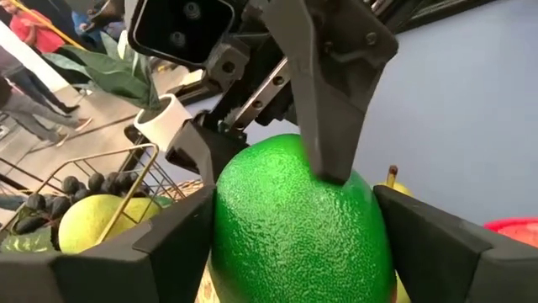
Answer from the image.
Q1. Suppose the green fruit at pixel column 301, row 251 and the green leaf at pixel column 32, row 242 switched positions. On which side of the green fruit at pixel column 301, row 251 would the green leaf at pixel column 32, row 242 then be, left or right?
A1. right

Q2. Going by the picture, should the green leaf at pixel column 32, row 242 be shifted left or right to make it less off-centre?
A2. right

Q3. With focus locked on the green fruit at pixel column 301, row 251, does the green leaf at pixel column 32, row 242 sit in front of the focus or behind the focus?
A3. behind the focus

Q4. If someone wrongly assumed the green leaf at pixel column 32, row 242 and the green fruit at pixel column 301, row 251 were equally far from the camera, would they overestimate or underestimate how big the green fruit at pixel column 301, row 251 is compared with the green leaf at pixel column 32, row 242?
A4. overestimate

